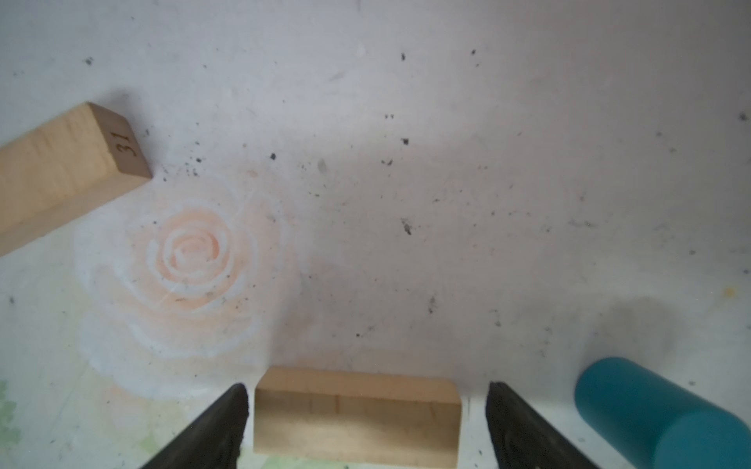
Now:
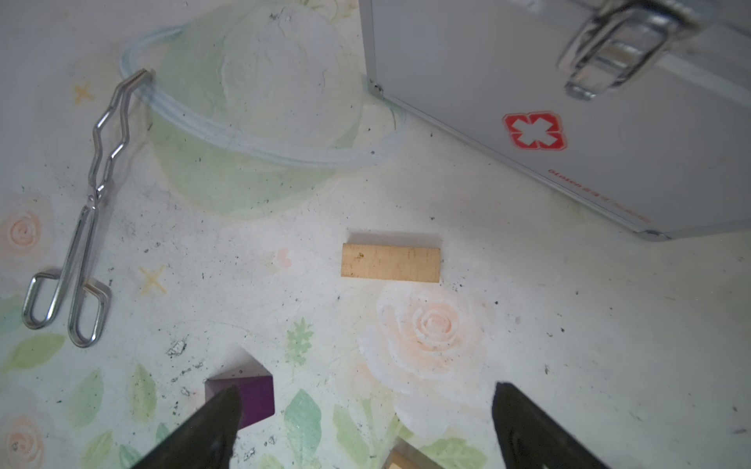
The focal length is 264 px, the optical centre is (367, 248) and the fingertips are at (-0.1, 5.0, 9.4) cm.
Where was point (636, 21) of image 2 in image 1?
out of view
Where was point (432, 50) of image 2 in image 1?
out of view
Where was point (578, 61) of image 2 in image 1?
out of view
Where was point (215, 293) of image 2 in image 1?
out of view
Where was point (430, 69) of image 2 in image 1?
out of view
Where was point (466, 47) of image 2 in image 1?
out of view
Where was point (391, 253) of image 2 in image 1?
[4, 164]
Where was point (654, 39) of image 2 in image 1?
out of view
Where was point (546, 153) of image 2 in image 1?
out of view
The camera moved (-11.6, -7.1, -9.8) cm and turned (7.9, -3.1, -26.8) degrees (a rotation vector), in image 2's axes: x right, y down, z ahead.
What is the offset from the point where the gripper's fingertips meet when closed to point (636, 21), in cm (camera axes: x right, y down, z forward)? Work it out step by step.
Match in image 1: out of view, so can't triangulate
Depth ≈ 9.0 cm
Right of the camera ≈ 9.1 cm
Down from the camera ≈ -7.3 cm
From the fingertips = (right, down, depth) - fingertips = (9.1, -7.3, 9.0) - (-0.1, 5.0, 9.4) = (9.2, -12.3, -0.4) cm
Is that point where the fingertips would close? no
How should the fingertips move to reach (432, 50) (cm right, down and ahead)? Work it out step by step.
Match in image 1: out of view, so can't triangulate
Depth ≈ 15.4 cm
Right of the camera ≈ 3.8 cm
Down from the camera ≈ -10.8 cm
From the fingertips = (right, down, depth) - fingertips = (3.8, -10.8, 15.4) - (-0.1, 5.0, 9.4) = (3.9, -15.8, 6.0) cm
Is that point where the fingertips would close? no
